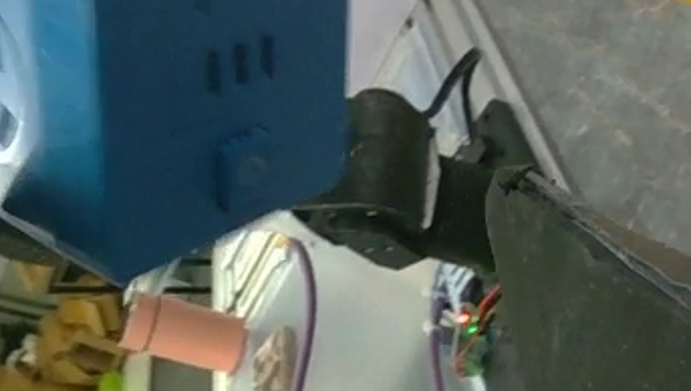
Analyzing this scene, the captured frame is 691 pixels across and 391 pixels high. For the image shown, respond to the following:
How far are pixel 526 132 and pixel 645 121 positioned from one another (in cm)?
10.9

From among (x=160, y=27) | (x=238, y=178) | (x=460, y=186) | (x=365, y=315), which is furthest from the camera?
(x=365, y=315)

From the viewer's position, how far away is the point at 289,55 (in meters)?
0.15

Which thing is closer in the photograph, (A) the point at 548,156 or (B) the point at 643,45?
(B) the point at 643,45

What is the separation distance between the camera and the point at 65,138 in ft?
0.43

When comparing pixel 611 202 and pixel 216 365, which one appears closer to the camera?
pixel 611 202

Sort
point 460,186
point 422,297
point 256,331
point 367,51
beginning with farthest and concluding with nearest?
point 256,331 > point 367,51 > point 422,297 > point 460,186

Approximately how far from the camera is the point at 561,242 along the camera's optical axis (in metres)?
0.12

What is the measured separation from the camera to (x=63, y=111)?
0.13m

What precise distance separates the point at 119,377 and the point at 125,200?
5.25 m

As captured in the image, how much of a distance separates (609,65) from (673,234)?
123mm

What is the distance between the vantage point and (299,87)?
6.00 inches

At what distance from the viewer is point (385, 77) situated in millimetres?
815

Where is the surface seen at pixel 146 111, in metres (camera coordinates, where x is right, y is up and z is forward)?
(-0.030, 0.013, 0.129)

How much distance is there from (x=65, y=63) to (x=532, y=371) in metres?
0.08

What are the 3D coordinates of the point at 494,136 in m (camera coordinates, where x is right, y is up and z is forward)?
(0.098, 0.041, 0.598)

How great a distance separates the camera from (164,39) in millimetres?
127

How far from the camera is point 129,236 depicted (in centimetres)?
13.4

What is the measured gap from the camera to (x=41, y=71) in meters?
0.13

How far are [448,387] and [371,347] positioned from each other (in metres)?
0.13

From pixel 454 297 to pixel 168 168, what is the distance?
0.49 metres

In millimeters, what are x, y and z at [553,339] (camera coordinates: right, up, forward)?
(28, -19, 125)

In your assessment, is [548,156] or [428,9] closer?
[548,156]
